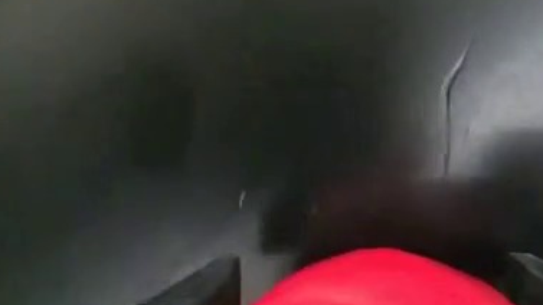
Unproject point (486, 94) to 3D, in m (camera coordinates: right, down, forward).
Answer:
(0.051, -0.014, 0.107)

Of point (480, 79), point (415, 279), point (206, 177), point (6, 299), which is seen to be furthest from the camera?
point (6, 299)

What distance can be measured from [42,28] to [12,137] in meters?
0.031

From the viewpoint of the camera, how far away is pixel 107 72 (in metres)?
0.129

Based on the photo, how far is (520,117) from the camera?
0.347ft

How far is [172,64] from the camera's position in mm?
124

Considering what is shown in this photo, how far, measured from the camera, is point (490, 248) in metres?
0.111

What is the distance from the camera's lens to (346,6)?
111 mm

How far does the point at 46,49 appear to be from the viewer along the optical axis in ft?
0.431

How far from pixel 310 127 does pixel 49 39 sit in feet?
0.231

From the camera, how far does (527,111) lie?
105mm

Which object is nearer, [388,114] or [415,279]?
[415,279]

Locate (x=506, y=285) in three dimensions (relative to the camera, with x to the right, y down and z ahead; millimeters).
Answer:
(57, 32, 104)

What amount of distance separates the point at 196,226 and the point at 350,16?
6.8 centimetres

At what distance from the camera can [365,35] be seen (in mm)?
111

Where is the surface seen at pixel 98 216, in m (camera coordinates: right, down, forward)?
(-0.047, 0.018, 0.137)

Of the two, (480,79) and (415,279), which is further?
(480,79)

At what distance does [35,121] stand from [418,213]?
0.344 feet

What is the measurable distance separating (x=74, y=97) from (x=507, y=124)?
0.111 metres

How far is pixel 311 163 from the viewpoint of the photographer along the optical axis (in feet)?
0.392

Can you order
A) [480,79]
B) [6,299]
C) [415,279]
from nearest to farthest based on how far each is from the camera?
1. [415,279]
2. [480,79]
3. [6,299]

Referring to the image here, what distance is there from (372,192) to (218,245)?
0.045 meters

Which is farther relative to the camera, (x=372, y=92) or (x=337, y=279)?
(x=372, y=92)
